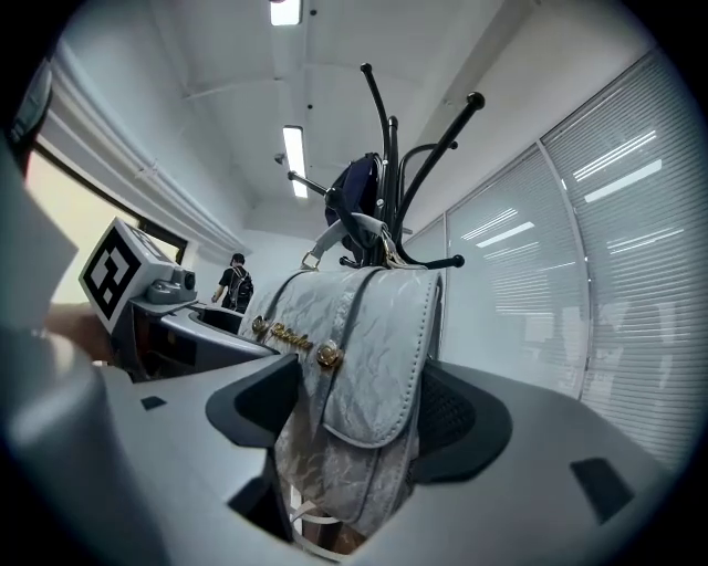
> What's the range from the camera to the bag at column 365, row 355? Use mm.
79 mm
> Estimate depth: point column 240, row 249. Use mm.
2885 mm
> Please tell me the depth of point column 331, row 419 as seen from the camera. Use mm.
71 mm
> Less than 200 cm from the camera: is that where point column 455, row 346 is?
Yep
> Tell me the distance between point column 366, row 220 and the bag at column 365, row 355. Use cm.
11.2 cm
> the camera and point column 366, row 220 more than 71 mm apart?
Yep
